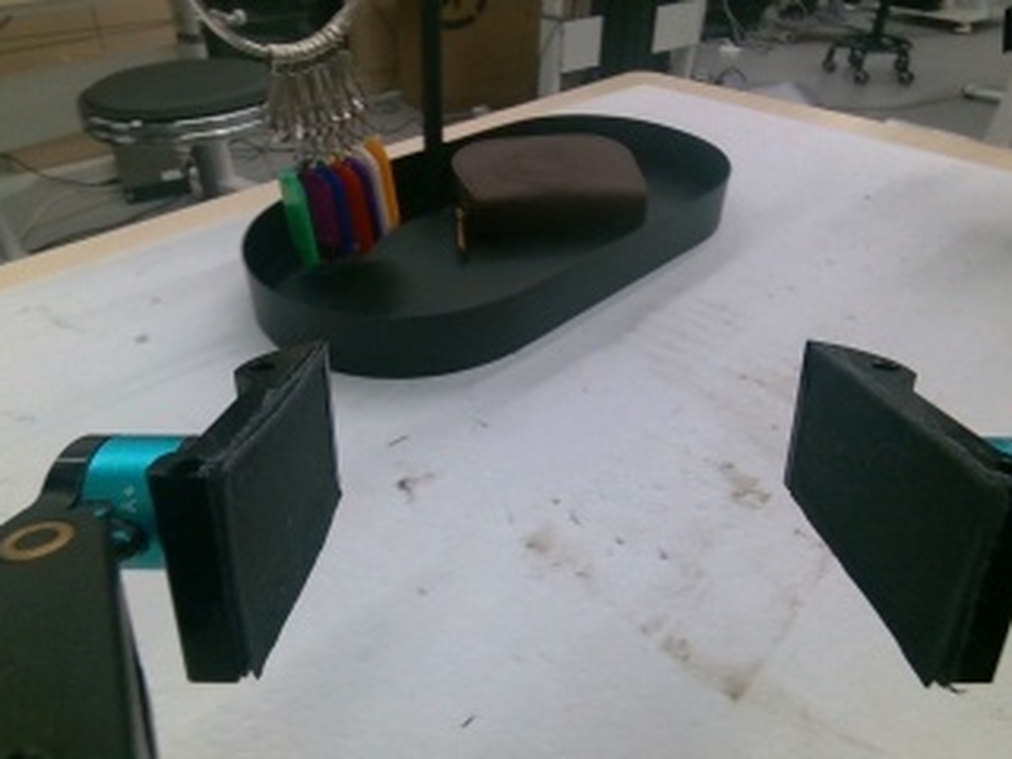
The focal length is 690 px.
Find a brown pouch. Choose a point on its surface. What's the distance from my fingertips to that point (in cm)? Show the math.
Where the fingertips would meet: at (561, 424), depth ≈ 11.4 cm
Brown pouch: at (545, 185), depth ≈ 37.7 cm
Forward = object depth - fingertip depth = 37.7 - 11.4 = 26.3 cm
Right of the fingertips ≈ 1.3 cm
Down from the fingertips ≈ -11.4 cm
Straight-line distance = √(forward² + right² + down²) = √(26.3² + 1.3² + (-11.4)²) = 28.7 cm
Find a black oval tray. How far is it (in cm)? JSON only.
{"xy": [422, 292], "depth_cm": 33.9}
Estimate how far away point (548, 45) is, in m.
2.150
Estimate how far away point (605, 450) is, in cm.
25.1
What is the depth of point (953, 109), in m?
2.633
